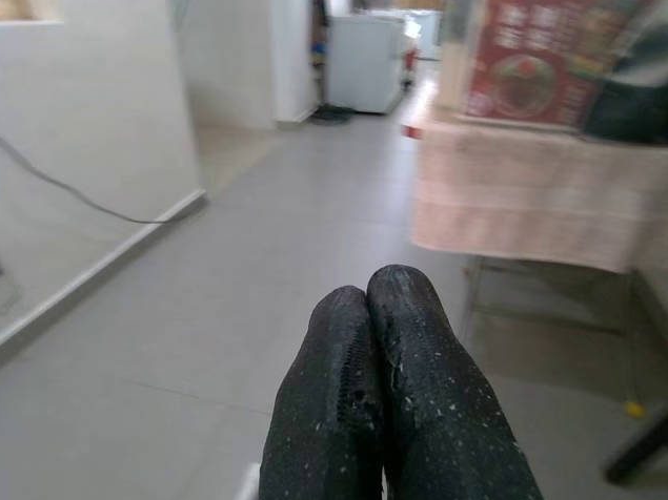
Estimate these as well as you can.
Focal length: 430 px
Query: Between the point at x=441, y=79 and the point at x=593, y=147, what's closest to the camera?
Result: the point at x=593, y=147
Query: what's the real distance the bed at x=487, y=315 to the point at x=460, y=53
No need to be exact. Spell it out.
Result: not visible
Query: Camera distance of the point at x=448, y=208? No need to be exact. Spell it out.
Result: seven hundred fifty-four millimetres
